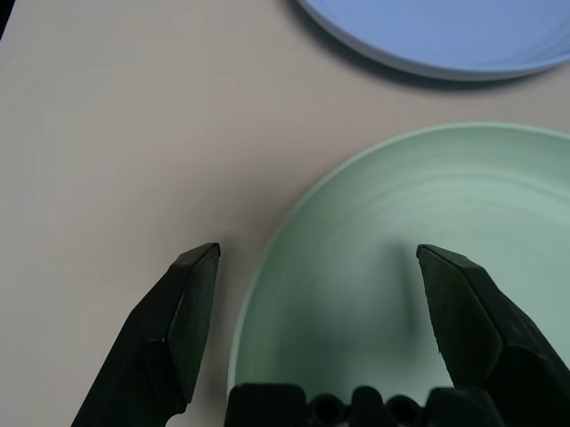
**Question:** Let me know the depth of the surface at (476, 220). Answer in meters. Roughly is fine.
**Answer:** about 0.16 meters

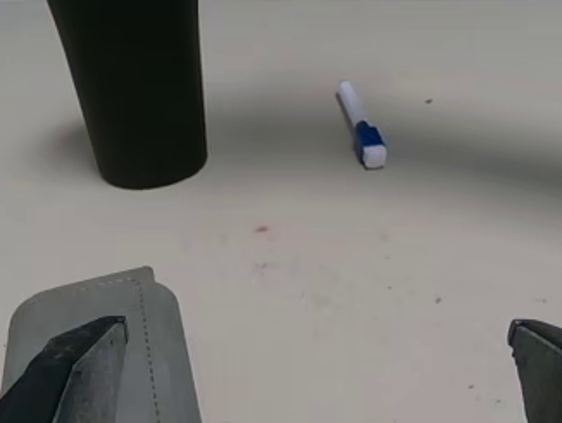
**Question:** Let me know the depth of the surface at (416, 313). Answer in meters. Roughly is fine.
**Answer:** about 0.25 meters

